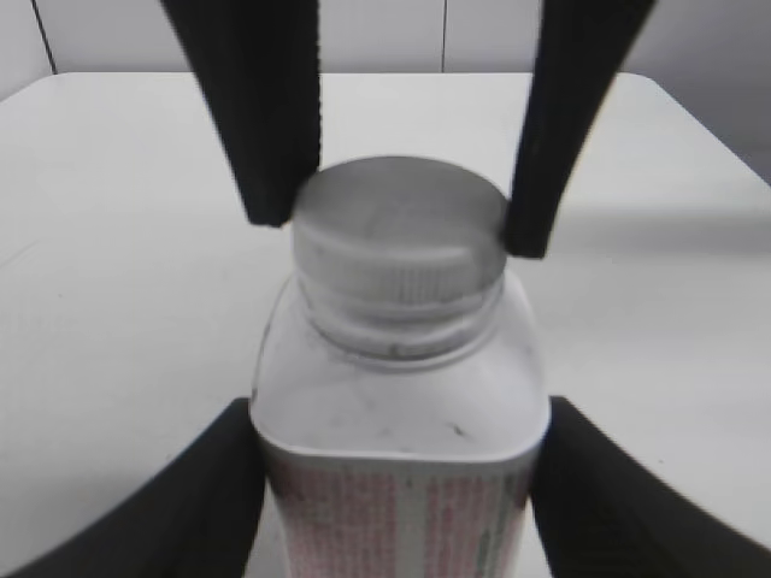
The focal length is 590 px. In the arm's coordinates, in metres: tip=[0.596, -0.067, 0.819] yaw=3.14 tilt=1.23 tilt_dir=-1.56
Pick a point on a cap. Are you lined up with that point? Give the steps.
Cap: pixel (398, 231)
Going straight down, the gripper lands at: (396, 425)
Offset right in the image ≈ 0.002 m
Offset up in the image ≈ 0.002 m
Image right, in the arm's axes = (cos(yaw), sin(yaw)) = (cos(3.14), sin(3.14)) = (-1.000, 0.002)
Image up, in the arm's axes = (-sin(yaw), cos(yaw)) = (-0.002, -1.000)
Move = offset right × image right + offset up × image up = 0.002 × (-1.000, 0.002) + 0.002 × (-0.002, -1.000) = (-0.002, -0.002) m
Target = tip + move = (0.596, -0.067) + (-0.002, -0.002) = (0.594, -0.069) m
Distance to move = √((-0.002)² + (-0.002)²) = 0.003 m
Lined up (within 0.02 m)? 0.003 < 0.02, so yes
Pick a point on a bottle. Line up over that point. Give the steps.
Bottle: pixel (400, 402)
Going straight down, the gripper lands at: (396, 425)
Offset right in the image ≈ 0.002 m
Offset up in the image ≈ -0.012 m, ignoring height (the point only appears above the landing spot because of the viewpoint)
Image right, in the arm's axes = (cos(yaw), sin(yaw)) = (cos(3.14), sin(3.14)) = (-1.000, 0.002)
Image up, in the arm's axes = (-sin(yaw), cos(yaw)) = (-0.002, -1.000)
Move = offset right × image right + offset up × image up = 0.002 × (-1.000, 0.002) + (-0.012) × (-0.002, -1.000) = (-0.002, 0.012) m
Target = tip + move = (0.596, -0.067) + (-0.002, 0.012) = (0.594, -0.055) m
Distance to move = √((-0.002)² + 0.012²) = 0.012 m
Lined up already (within 0.02 m)? 0.012 < 0.02, so yes
